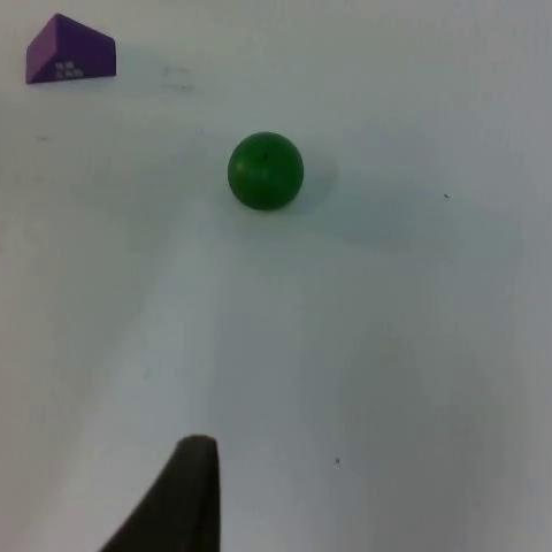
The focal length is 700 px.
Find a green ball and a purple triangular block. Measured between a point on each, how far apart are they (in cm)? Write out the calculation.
Green ball: pixel (265, 171), depth ≈ 38.8 cm
Purple triangular block: pixel (69, 52), depth ≈ 44.0 cm
Offset across the image ≈ 14.7 cm
Depth offset = 44.0 − 38.8 = 5.2 cm
Distance = √(offset across the image² + depth offset²) = √(14.7² + 5.2²) = 15.6 cm
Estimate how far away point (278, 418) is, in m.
0.376
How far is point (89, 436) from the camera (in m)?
0.378
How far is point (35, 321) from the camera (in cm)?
40.3
